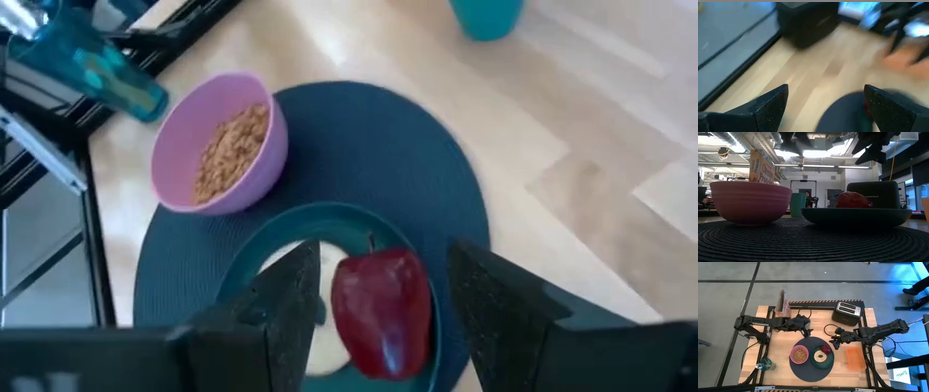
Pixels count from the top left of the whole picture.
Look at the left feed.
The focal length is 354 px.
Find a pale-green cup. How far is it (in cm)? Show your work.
Position in the image: (486, 16)
Edge pixels: (457, 20), (517, 20)
Size in pixels = 517 - 457 = 60 px
Real size ~ 5.4 cm
Distance from the camera = focal length * real size / size in pixels = 354 * 5.4 / 60 = 31.9 cm
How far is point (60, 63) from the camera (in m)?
0.43
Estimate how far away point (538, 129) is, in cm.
29.1
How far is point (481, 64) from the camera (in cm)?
33.4
